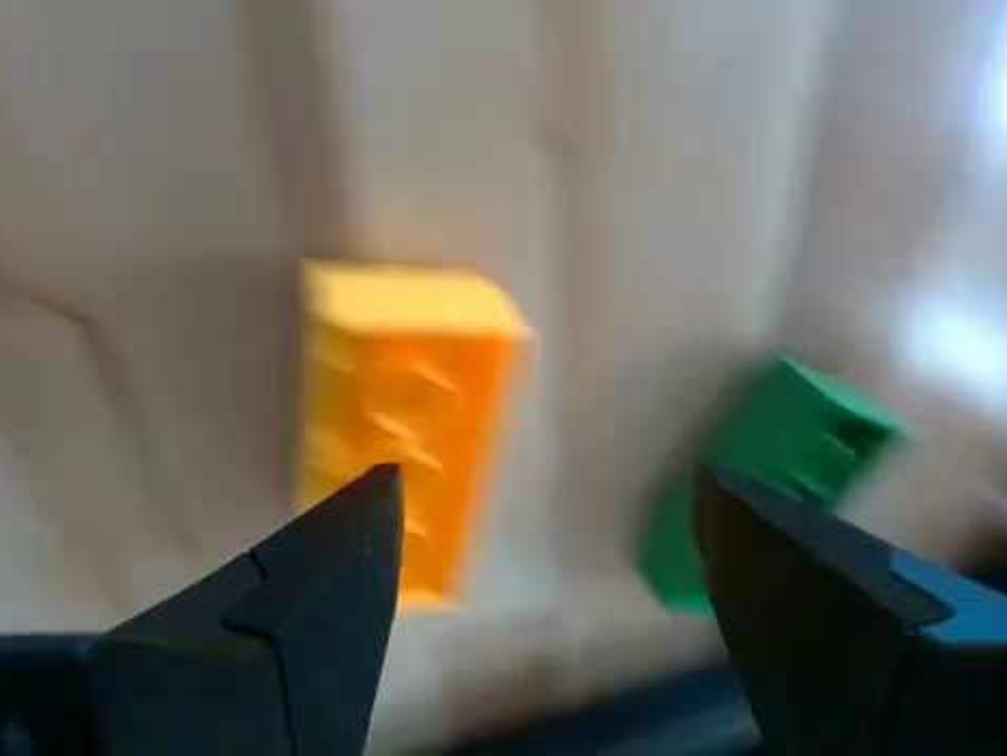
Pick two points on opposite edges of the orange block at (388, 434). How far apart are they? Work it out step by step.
Real size ≈ 3.4 cm
Endpoints: (301, 429), (494, 442)
Apparent size = √((494 - 301)² + (442 - 429)²) = 193 px
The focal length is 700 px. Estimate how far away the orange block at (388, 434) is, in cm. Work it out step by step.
Depth = focal length · real size / apparent size = 700 · 3.4 / 193 = 12.3 cm
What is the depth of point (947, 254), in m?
0.169
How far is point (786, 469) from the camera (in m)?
0.159
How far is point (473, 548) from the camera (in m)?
0.177
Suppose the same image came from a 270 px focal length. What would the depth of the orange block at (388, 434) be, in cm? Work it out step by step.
Depth = focal length · real size / apparent size = 270 · 3.4 / 193 = 4.8 cm
